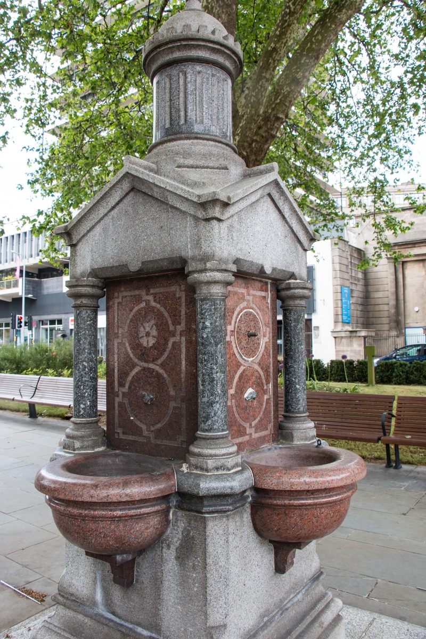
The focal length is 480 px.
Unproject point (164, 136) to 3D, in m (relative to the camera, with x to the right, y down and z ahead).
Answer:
(-0.33, -1.23, 3.24)

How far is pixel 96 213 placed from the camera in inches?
120

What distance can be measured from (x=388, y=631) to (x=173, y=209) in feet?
9.15

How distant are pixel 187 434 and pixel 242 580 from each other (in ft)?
2.56

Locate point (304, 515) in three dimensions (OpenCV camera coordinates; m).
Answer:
(0.46, 0.99, 2.42)

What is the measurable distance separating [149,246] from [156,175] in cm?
40

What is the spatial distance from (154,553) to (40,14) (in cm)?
791

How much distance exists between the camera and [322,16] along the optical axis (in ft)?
21.8

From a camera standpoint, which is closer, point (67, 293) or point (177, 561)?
point (177, 561)

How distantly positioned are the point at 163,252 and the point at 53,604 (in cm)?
253

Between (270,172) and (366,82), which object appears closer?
(270,172)

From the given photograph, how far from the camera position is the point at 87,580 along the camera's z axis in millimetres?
2748

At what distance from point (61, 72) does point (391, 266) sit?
21.9 metres

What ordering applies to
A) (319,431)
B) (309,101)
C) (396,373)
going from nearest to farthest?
(319,431)
(309,101)
(396,373)

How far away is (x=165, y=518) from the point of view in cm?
239

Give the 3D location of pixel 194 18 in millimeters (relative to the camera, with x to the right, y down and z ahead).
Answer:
(-123, -1961, 3141)

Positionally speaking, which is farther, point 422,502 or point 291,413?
point 422,502

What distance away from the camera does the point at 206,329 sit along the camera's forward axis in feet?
8.26

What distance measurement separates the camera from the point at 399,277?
26.6 metres

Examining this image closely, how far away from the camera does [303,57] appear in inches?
259

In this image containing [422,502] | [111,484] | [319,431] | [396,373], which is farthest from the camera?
[396,373]

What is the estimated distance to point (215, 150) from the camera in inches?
122

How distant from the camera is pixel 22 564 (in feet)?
13.0
